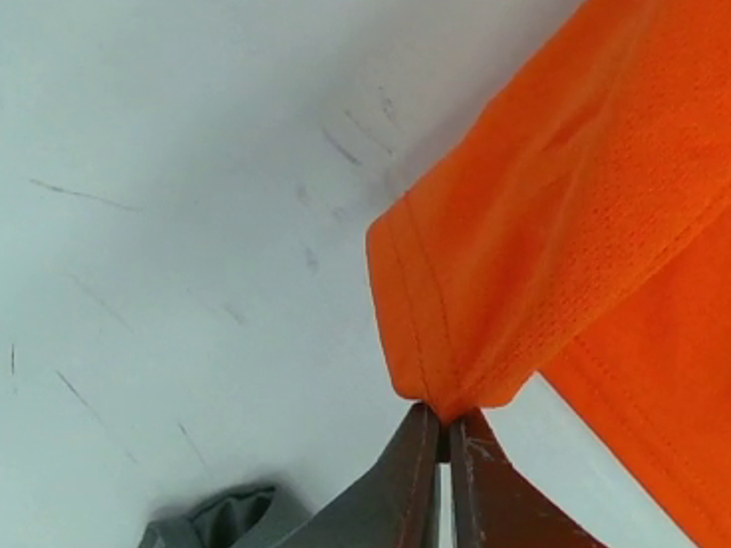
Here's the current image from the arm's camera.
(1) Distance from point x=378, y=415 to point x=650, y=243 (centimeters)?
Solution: 16.2 cm
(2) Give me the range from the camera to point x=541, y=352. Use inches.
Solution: 5.1 in
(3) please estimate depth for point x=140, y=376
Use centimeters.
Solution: 29.8 cm
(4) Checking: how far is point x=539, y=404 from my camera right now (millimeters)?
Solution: 255 mm
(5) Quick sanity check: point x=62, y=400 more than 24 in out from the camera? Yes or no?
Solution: no
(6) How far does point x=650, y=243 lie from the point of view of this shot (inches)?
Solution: 5.0 in
